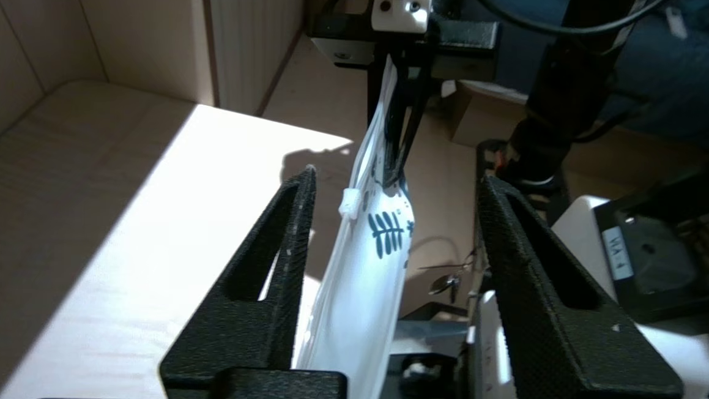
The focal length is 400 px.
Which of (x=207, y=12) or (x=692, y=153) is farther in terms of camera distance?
(x=692, y=153)

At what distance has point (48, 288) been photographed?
0.313 metres

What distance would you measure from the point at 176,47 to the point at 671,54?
5.334 ft

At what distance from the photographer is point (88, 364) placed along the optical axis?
28.5 centimetres

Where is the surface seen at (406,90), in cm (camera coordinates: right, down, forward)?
(3.2, -6.6, 23.9)

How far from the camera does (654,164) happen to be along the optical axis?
5.416 ft

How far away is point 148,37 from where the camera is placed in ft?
1.343

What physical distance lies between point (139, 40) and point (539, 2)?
1363mm

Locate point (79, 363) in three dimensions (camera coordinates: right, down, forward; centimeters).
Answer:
(-19.5, 11.7, 28.5)

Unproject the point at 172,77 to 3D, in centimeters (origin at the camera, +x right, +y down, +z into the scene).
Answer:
(-20.5, -13.8, 44.9)

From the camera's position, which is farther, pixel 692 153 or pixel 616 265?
pixel 692 153

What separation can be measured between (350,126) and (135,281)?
4.567 feet

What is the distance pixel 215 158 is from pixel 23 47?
7.95 inches

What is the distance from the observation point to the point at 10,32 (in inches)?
14.50

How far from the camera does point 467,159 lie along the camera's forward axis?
1674 millimetres

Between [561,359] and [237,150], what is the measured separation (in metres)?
0.417

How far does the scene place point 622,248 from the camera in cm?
26.6

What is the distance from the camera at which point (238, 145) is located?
1.457ft

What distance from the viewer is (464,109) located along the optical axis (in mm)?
1582

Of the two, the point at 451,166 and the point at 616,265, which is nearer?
the point at 616,265

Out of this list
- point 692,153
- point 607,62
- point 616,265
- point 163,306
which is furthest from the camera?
point 692,153

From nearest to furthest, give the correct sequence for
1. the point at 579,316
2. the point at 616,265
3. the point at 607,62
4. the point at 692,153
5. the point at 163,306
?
the point at 579,316 → the point at 616,265 → the point at 163,306 → the point at 607,62 → the point at 692,153

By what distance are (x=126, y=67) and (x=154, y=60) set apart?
40mm
